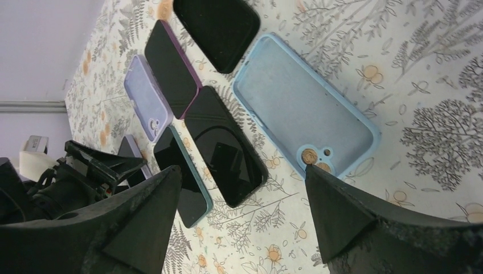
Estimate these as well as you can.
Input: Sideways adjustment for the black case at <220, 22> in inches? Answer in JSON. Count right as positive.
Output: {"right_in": -1.0}
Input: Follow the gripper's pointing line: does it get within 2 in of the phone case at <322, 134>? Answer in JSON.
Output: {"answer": false}
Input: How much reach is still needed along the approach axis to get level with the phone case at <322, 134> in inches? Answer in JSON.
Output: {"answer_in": 2.4}
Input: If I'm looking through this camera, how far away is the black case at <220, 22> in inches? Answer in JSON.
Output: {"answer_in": 11.3}
